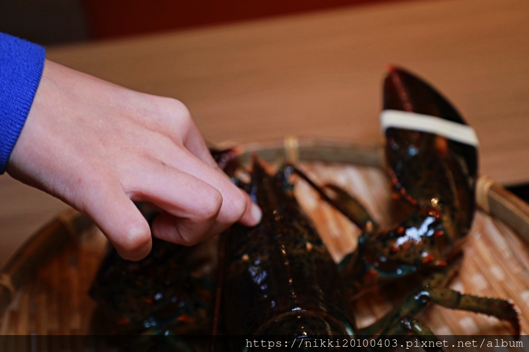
Operator: Not the pixel distance, the real one: how far is the spot at pixel (26, 262) from the white rubber band on claw seen at (428, 126)?
Robot: 241 millimeters
Operator: Find the distance between the white rubber band on claw seen at (428, 126) and the camera.
Robot: 501 millimeters
Operator: Please estimate how far the spot at pixel (179, 255) lies from the spot at pixel (360, 100).
Robot: 231 millimeters
Operator: With the spot at pixel (26, 262) as zero, what's the depth of the spot at pixel (360, 100)?
Robot: 172 millimeters
Operator: Would you say the spot at pixel (451, 161) sits under 290 millimeters away from the camera?
Robot: no
